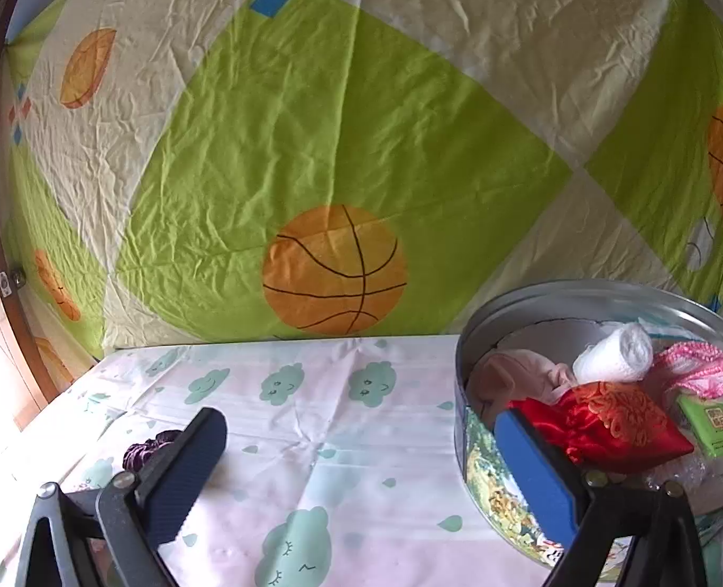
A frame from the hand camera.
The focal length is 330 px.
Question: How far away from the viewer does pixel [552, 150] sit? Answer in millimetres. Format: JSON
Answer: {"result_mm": 233}

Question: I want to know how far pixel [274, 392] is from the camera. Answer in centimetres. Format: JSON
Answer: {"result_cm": 29.6}

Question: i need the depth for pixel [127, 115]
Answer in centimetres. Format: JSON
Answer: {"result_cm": 26.1}

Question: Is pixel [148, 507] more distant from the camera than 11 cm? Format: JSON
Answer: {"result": false}

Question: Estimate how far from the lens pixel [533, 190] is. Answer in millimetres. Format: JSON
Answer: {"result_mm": 256}

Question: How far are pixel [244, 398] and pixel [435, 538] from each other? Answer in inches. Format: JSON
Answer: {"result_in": 8.8}

